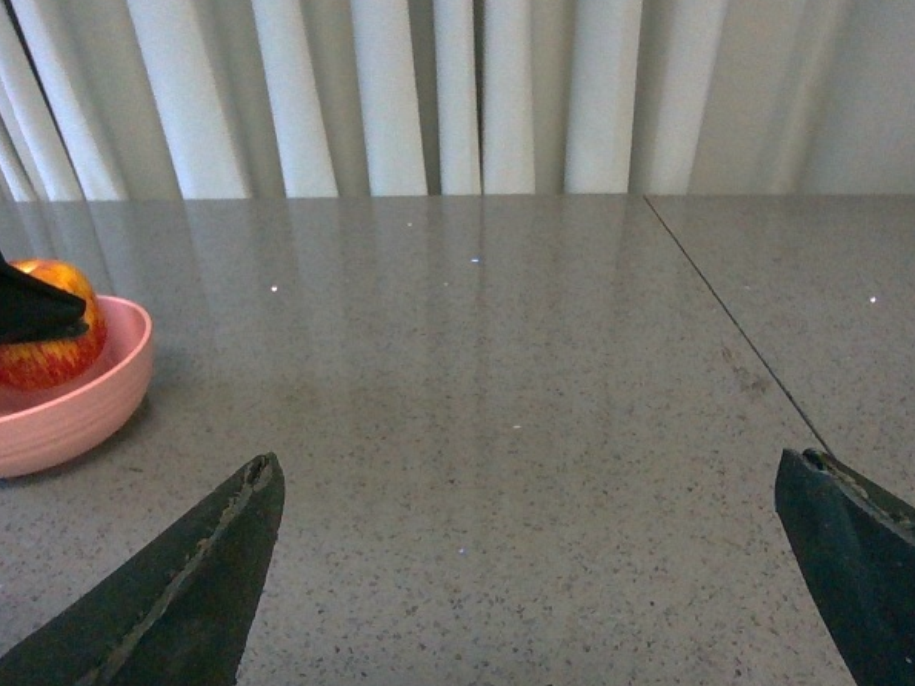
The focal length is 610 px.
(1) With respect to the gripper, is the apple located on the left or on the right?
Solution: Left
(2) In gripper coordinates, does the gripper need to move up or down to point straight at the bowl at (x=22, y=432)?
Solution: Down
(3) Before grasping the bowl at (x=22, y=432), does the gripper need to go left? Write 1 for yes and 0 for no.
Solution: 1
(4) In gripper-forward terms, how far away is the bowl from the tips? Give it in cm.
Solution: 15.1 cm
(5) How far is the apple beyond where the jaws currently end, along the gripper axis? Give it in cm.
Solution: 19.7 cm
